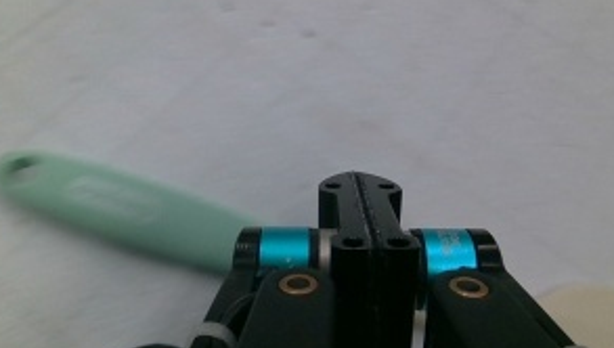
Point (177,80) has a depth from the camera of 0.15 m.
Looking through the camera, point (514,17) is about 0.18 m away.
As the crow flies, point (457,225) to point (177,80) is 0.10 m.
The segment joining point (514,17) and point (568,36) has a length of 0.02 m.
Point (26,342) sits 0.11 m from the camera.
